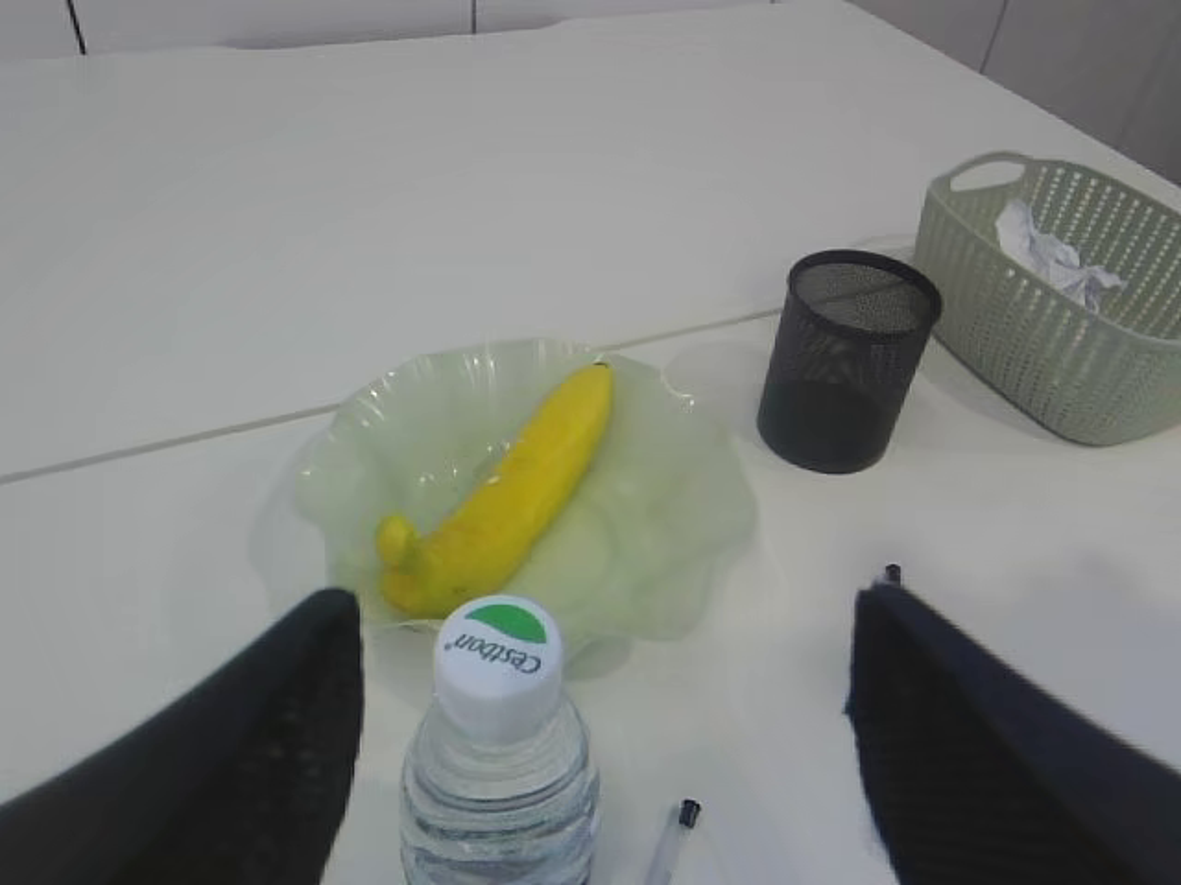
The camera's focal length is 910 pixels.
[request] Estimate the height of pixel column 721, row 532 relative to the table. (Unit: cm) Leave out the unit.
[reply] 3.8
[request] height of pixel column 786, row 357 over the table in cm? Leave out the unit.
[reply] 6.2
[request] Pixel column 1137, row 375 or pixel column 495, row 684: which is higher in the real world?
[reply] pixel column 495, row 684
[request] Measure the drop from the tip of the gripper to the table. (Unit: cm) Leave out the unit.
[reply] 26.4
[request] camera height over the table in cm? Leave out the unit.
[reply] 36.8
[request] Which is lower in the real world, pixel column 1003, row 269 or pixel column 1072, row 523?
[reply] pixel column 1072, row 523
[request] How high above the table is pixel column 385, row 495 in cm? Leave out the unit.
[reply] 2.4
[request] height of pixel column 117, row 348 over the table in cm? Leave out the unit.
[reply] 0.0
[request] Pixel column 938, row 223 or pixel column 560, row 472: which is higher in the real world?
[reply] pixel column 938, row 223
